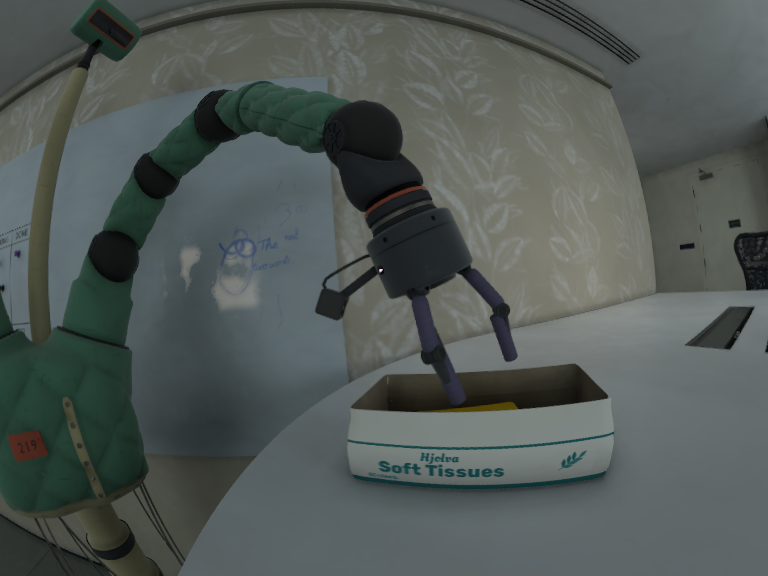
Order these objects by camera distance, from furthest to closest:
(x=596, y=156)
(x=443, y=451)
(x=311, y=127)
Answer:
(x=596, y=156), (x=311, y=127), (x=443, y=451)

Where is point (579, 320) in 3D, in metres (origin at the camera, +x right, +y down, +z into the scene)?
(0.691, 0.115, 0.893)

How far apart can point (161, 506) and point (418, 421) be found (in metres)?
1.140

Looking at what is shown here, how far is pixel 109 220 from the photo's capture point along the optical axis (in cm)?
38.1

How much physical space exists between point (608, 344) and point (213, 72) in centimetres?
143.5

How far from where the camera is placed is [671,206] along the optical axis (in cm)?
273.0

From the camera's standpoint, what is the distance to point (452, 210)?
0.916 m

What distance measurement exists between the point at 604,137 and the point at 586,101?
0.228 metres

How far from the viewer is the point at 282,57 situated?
792mm

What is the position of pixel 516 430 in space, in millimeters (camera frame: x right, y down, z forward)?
(100, 108, 193)

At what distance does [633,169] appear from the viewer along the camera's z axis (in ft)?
4.050

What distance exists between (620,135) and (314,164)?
1768 millimetres

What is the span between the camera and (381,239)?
23.4 cm

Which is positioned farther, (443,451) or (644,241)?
(644,241)

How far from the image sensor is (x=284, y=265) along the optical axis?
2.570 feet

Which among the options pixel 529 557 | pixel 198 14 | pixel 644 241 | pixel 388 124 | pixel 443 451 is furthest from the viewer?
pixel 644 241

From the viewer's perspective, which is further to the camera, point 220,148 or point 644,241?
point 644,241

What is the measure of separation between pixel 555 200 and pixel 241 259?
45.45 inches

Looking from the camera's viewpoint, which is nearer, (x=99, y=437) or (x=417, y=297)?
(x=417, y=297)

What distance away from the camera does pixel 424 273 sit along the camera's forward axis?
0.737ft

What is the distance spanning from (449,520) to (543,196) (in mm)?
1155

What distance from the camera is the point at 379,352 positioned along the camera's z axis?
84.7cm

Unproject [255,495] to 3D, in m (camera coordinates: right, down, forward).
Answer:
(-0.115, 0.186, 0.205)
